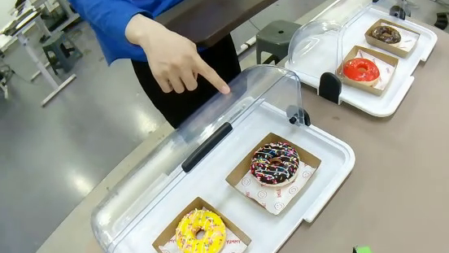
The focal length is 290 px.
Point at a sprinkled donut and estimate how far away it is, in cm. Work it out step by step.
Position in the image: (275, 162)
Opposite edges: (252, 159), (297, 167)
Size in the image = √((297 - 252)² + (167 - 159)²) = 46 px
Actual size ≈ 9.0 cm
Depth = focal length × actual size / size in the image = 290 × 9.0 / 46 = 56.7 cm
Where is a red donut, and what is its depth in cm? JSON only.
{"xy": [360, 70], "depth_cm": 66.7}
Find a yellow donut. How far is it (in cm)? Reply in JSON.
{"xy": [201, 249], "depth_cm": 49.5}
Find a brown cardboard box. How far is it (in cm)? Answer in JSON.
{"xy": [387, 47], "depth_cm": 72.3}
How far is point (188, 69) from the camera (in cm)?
42.5
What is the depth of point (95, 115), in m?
2.201
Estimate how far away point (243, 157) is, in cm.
62.0
